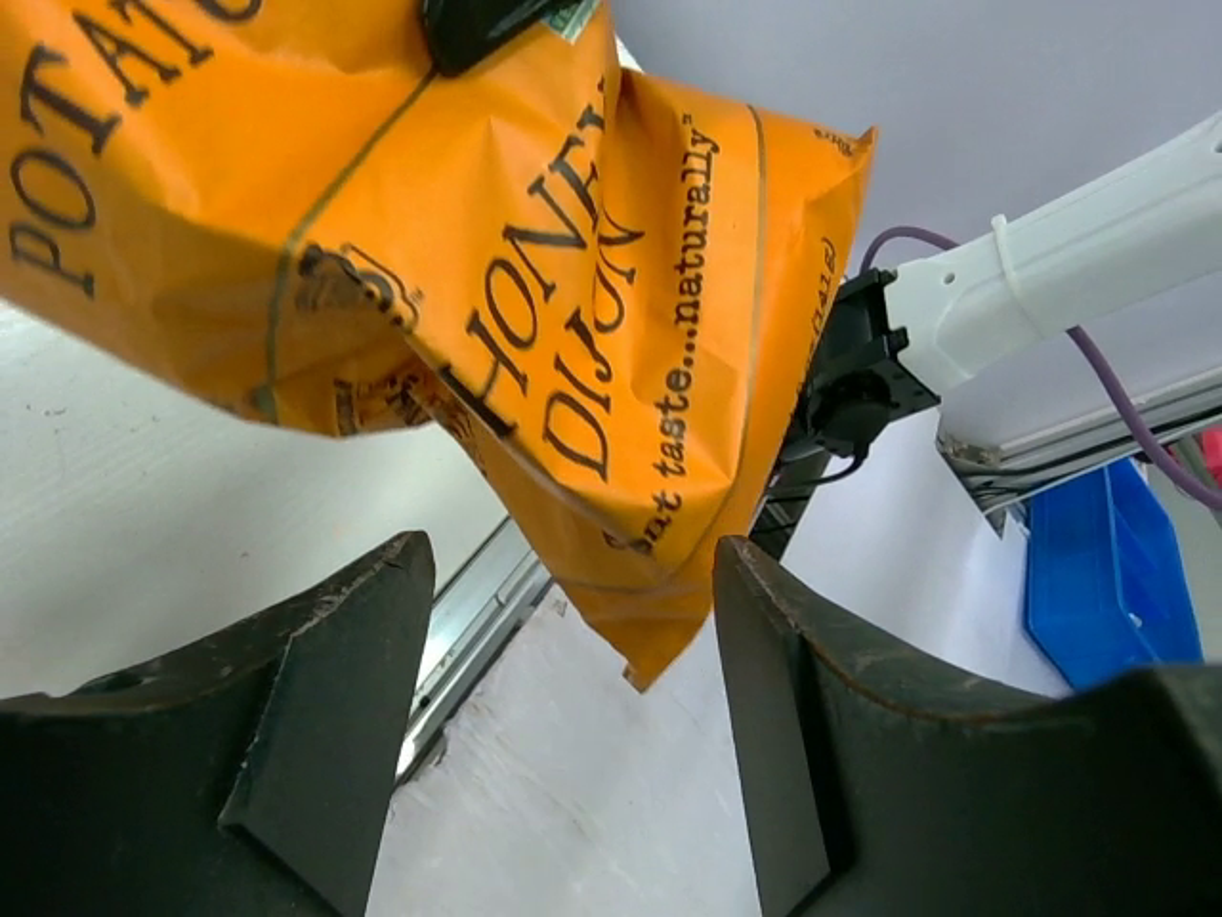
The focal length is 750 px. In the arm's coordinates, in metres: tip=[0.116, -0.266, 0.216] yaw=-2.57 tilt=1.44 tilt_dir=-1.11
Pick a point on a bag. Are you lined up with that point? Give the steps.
Bag: pixel (562, 256)
Spot straight below the gripper: (569, 550)
Gap right in the image ≈ -0.021 m
Gap up in the image ≈ 0.048 m
Image right, in the arm's axes = (cos(yaw), sin(yaw)) = (cos(-2.57), sin(-2.57)) = (-0.841, -0.541)
Image up, in the arm's axes = (-sin(yaw), cos(yaw)) = (0.541, -0.841)
Move = gap right × image right + gap up × image up = -0.021 × (-0.841, -0.541) + 0.048 × (0.541, -0.841) = (0.044, -0.029) m
Goal = tip + move = (0.116, -0.266) + (0.044, -0.029) = (0.160, -0.295) m
Length of the move = √(0.044² + (-0.029)²) = 0.053 m
Lined up (within 0.02 m)? 0.053 ≥ 0.02, so no
